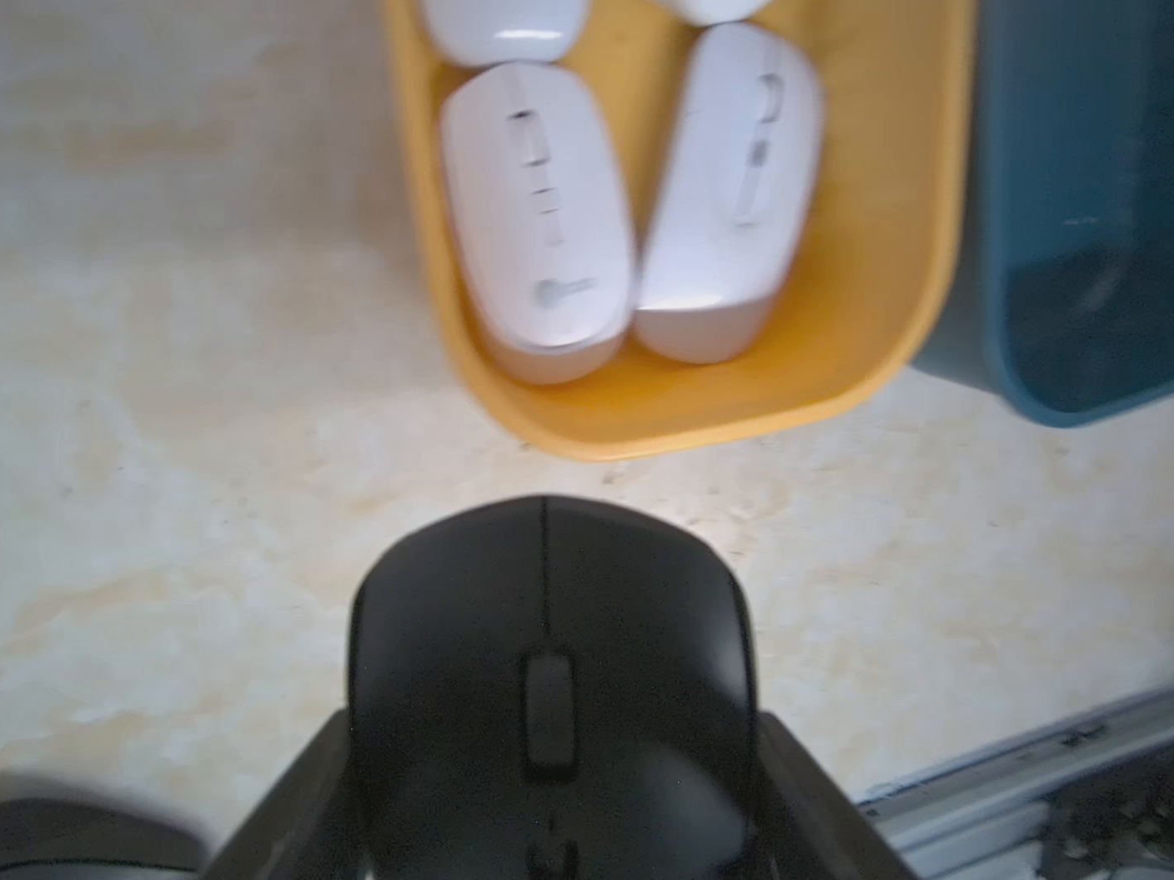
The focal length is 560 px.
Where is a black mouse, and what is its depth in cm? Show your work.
Position in the image: (554, 680)
Endpoints: (348, 687), (755, 687)
Span in the image = 755 - 348 = 407 px
Real span: about 5.5 cm
Distance from the camera = focal length * real span / span in the image = 560 * 5.5 / 407 = 7.6 cm
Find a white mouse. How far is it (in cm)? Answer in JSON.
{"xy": [543, 225], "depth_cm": 17.6}
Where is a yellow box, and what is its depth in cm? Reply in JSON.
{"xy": [876, 2], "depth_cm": 17.6}
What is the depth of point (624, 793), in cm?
7.3
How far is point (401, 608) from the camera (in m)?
0.07
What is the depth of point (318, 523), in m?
0.21
